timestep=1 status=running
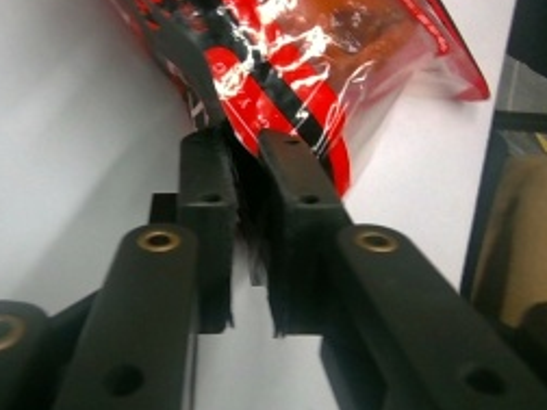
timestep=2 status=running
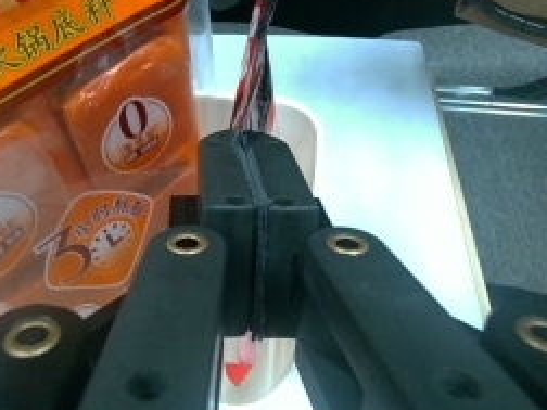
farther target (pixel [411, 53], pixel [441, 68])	Pixel [441, 68]
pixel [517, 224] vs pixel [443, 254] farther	Pixel [517, 224]
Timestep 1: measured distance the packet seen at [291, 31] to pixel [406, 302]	0.079 meters
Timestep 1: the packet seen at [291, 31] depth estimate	0.119 meters
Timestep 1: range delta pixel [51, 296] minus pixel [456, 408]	0.039 meters
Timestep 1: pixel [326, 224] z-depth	0.082 meters
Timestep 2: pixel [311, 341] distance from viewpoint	0.085 meters
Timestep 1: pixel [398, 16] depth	0.142 meters
